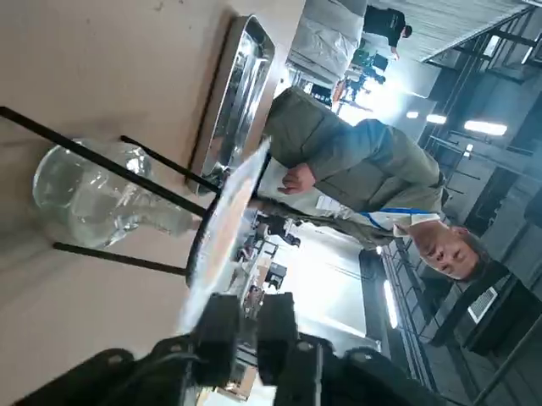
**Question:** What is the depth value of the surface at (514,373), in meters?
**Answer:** roughly 3.264 meters

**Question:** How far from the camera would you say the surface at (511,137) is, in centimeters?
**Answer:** roughly 469.4 centimeters

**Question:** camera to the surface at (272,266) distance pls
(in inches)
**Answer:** roughly 113.4 inches

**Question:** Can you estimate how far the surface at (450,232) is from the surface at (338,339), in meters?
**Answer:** roughly 5.231 meters

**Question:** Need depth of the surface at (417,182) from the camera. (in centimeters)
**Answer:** roughly 104.0 centimeters

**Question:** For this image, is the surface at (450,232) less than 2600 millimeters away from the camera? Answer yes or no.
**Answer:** yes

